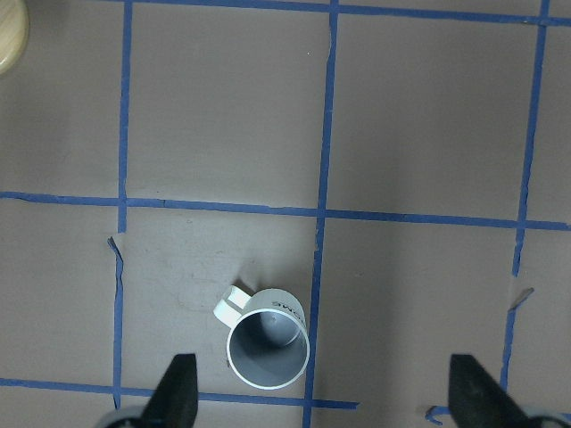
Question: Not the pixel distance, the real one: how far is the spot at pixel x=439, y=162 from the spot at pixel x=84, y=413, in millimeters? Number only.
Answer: 538

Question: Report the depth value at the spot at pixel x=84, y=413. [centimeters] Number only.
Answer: 52.1

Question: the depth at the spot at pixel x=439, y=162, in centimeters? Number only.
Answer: 49.0

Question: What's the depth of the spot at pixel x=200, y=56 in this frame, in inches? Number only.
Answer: 19.0

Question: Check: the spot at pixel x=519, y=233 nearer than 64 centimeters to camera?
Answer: Yes.

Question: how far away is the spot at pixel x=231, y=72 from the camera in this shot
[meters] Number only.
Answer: 0.484

